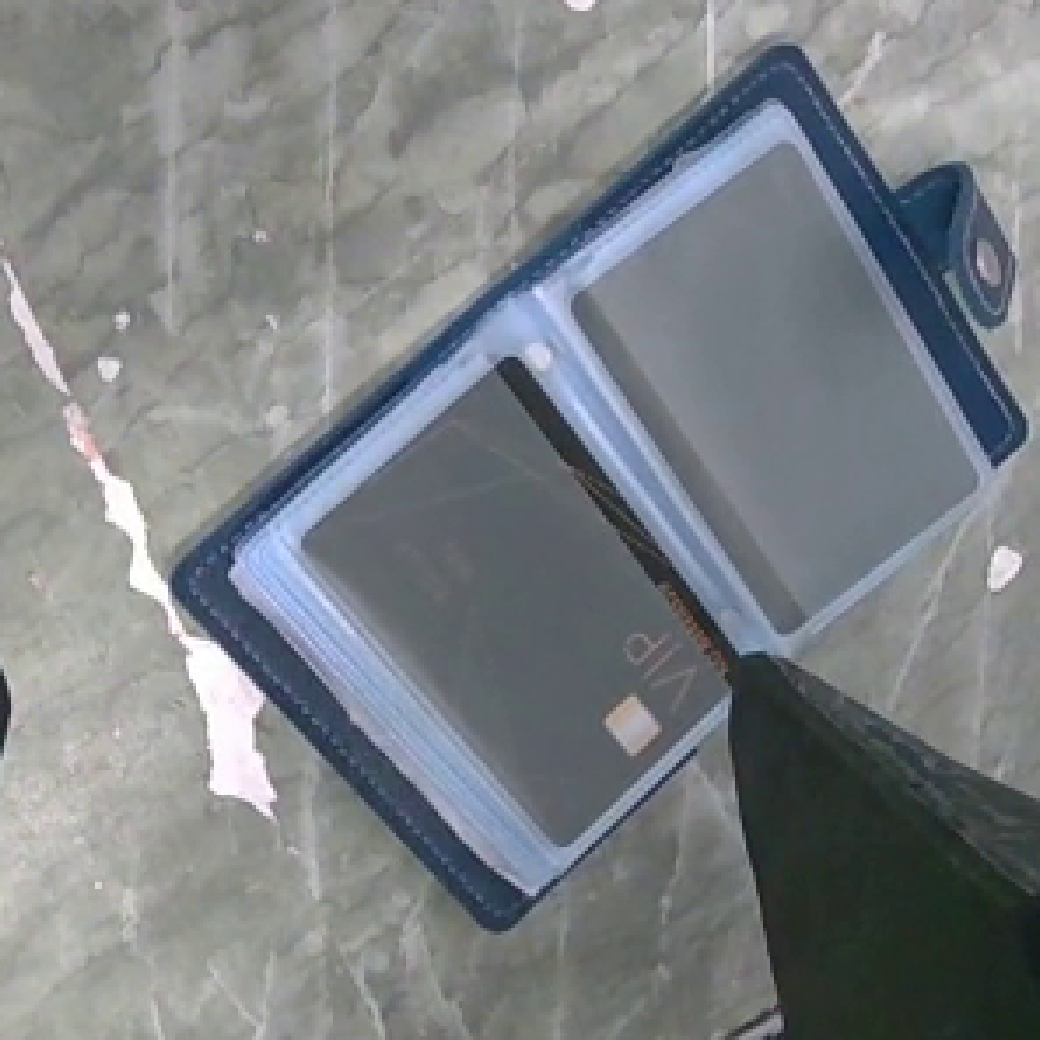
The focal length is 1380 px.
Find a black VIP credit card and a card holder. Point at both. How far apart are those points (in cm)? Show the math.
Black VIP credit card: at (495, 562), depth ≈ 26.0 cm
Card holder: at (656, 456), depth ≈ 26.6 cm
Gap in the image plane ≈ 3.7 cm
Depth gap = 26.6 − 26.0 = 0.6 cm
Total distance = √(gap in the image plane² + depth gap²) = √(3.7² + 0.6²) = 3.7 cm
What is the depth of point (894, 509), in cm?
28.2
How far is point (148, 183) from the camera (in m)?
0.239
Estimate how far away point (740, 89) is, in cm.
26.7
